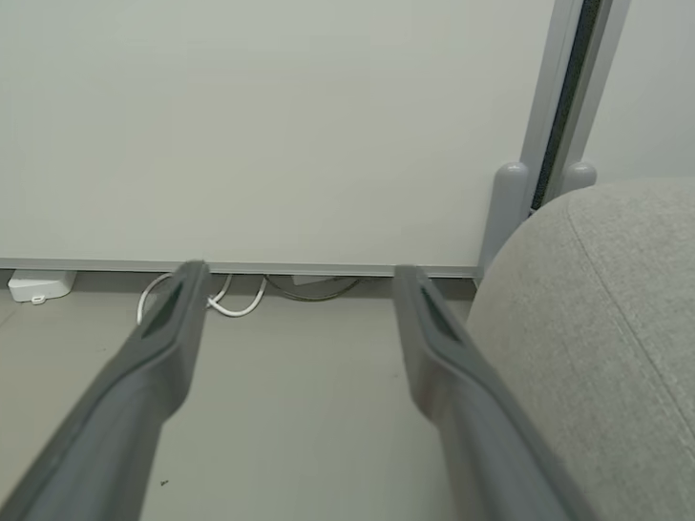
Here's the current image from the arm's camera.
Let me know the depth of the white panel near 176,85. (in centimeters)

54.6 centimeters

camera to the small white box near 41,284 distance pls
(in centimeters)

73.2 centimeters

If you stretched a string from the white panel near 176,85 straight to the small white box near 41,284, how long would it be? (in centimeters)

43.6 centimeters

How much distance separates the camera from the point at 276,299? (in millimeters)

762 millimeters

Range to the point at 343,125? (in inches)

22.8 inches

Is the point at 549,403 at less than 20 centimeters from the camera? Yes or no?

no

